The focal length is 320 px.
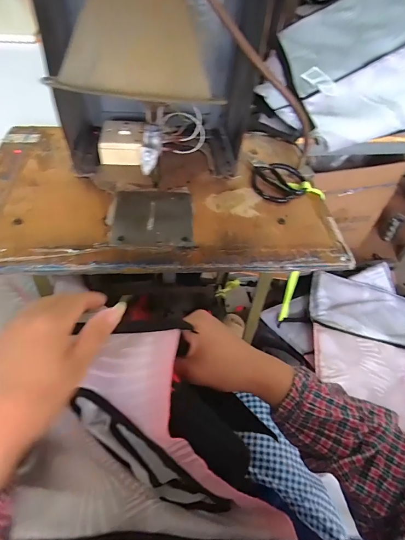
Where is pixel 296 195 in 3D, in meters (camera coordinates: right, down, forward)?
(0.174, -0.137, 0.589)

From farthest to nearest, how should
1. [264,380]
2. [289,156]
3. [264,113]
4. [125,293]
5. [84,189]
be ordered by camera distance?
[125,293], [264,113], [289,156], [84,189], [264,380]

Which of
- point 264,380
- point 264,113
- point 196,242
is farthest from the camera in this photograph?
point 264,113

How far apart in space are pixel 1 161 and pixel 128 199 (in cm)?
26.1

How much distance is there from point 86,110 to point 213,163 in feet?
0.928

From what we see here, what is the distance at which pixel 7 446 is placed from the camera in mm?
214

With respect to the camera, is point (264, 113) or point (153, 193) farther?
point (264, 113)

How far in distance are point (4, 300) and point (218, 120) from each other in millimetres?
612

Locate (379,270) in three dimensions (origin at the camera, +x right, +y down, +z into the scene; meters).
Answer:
(0.658, 0.003, 1.183)

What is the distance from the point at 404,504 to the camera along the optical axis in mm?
277

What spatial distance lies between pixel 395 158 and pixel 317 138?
0.465 meters

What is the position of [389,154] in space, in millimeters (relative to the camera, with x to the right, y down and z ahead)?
(617, -379, 1049)

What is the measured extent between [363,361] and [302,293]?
1.047ft

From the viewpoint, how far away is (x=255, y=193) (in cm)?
58.9

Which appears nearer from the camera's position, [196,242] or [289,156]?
[196,242]

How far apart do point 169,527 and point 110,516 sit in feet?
0.218

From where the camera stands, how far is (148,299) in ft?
4.054

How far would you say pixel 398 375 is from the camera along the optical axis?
1012mm

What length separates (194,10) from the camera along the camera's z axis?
56.5 cm

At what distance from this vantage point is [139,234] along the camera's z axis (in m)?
0.495

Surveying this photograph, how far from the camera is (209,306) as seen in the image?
1256 millimetres

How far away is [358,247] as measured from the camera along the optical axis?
1.447 m

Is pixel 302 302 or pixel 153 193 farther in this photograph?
pixel 302 302
